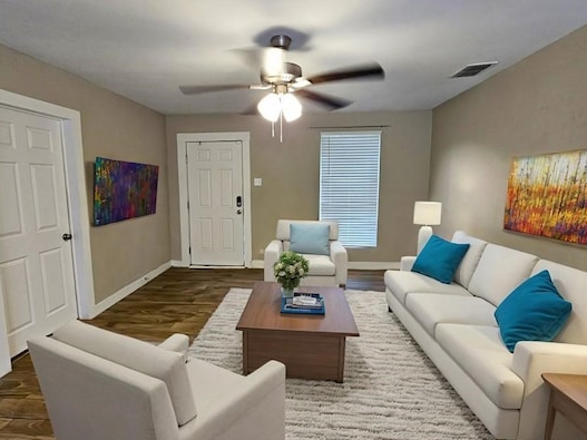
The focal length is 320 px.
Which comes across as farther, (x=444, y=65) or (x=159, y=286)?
(x=159, y=286)

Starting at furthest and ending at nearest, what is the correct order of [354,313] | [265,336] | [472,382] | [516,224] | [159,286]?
[159,286] → [354,313] → [516,224] → [265,336] → [472,382]

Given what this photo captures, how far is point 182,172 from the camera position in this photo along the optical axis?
4.97 metres

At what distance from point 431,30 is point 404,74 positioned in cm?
92

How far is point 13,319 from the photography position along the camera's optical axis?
2510 millimetres

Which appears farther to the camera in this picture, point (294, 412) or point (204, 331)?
point (204, 331)

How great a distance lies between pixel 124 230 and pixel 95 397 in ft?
10.4

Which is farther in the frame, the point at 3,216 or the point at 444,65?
the point at 444,65

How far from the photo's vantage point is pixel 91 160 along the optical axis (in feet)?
10.5

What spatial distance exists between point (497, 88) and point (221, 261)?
4264mm

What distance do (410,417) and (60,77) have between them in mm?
3887

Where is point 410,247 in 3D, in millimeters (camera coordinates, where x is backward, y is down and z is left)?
(-5037, 434, -1821)

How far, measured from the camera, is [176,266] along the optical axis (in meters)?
5.17

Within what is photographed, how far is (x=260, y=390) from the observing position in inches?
53.4

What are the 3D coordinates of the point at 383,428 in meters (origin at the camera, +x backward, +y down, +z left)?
(-1.89, 1.22, -0.52)

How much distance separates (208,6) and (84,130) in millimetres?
2121

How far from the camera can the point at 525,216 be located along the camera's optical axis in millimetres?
2750

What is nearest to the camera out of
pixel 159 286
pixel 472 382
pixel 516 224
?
pixel 472 382

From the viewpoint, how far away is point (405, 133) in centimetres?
479

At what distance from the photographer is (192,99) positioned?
3.94 meters

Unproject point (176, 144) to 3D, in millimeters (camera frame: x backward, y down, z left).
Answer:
(-4918, -1204, 1868)

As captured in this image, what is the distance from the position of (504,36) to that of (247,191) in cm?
359

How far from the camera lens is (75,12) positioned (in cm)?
184
